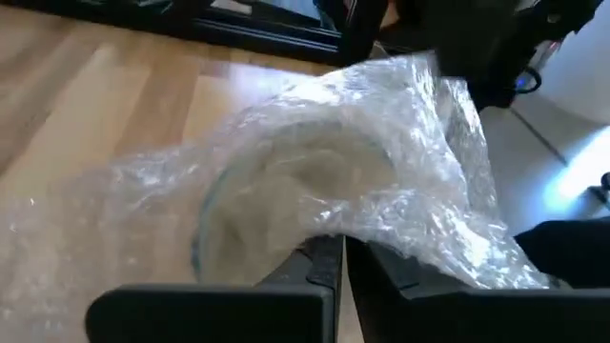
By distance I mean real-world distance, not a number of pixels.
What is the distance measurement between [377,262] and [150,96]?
0.971 feet

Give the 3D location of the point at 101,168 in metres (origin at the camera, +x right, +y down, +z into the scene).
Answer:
(-0.146, -0.004, 0.217)

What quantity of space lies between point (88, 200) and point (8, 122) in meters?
0.104

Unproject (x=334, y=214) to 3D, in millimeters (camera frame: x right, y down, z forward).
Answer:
(8, 13, 97)

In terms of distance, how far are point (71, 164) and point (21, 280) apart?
87 millimetres

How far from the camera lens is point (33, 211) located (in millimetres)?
184

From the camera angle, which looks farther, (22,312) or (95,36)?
(95,36)

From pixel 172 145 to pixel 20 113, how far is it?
113mm

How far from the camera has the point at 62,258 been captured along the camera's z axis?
0.561 ft

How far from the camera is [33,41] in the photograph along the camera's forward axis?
305mm

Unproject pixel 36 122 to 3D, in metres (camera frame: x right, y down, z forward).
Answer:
(-0.209, -0.040, 0.235)

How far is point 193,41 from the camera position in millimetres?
393

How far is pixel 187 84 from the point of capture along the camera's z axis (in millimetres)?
326

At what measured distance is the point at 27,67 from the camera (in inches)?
10.84

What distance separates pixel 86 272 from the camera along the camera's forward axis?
17.0 cm

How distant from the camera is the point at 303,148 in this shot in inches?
4.28

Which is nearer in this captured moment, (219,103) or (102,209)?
(102,209)

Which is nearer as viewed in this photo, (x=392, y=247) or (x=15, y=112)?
(x=392, y=247)

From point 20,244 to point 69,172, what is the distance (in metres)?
0.058

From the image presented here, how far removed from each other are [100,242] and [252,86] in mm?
235

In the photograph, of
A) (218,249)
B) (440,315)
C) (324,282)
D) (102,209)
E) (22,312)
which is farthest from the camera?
(102,209)

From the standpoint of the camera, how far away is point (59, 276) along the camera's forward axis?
0.165 metres

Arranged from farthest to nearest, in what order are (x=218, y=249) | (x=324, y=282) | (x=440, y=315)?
(x=218, y=249)
(x=324, y=282)
(x=440, y=315)
